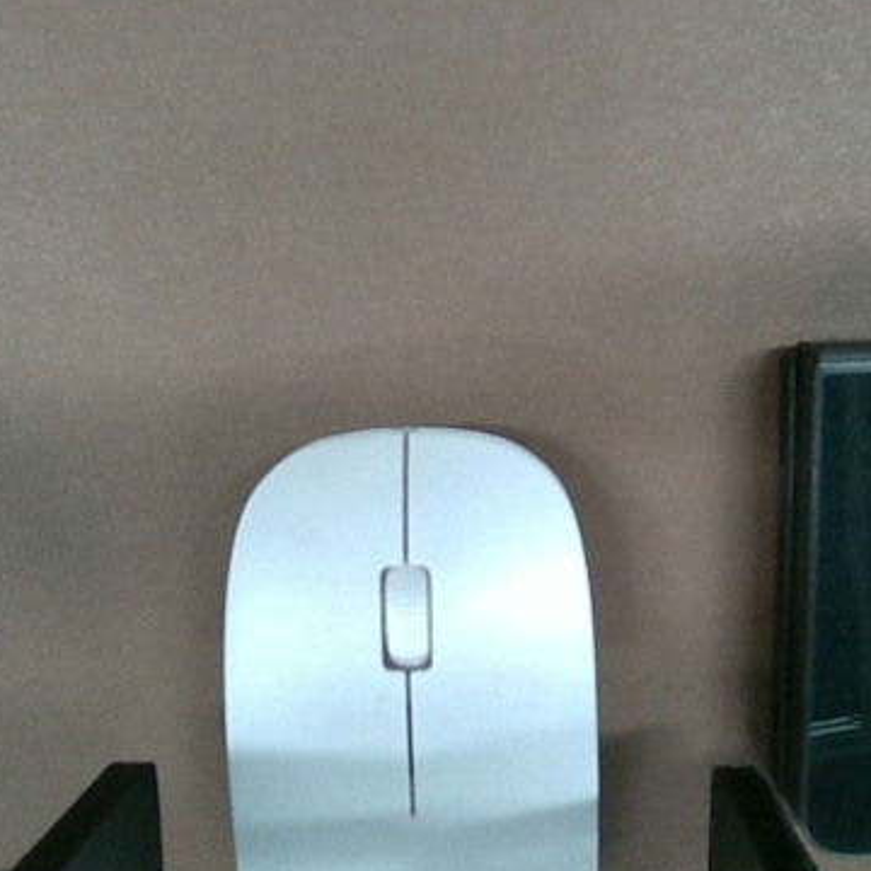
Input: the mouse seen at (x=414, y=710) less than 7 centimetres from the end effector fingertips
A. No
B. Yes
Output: B
